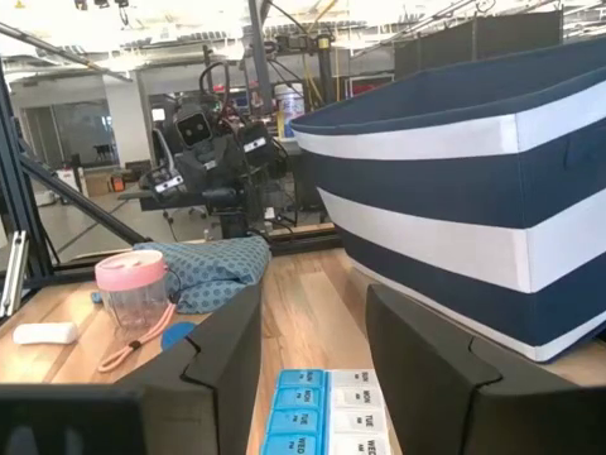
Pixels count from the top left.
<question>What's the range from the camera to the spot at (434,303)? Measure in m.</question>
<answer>That's 0.490 m.</answer>
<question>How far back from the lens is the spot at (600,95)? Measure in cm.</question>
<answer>Around 31.4 cm.</answer>
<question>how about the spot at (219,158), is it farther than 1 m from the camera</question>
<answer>Nope</answer>
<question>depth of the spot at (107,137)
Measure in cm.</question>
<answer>The spot at (107,137) sits about 408.3 cm away.</answer>
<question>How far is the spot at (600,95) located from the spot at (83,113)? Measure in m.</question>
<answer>Best guess: 4.508 m.</answer>
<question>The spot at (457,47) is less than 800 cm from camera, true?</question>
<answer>Yep</answer>
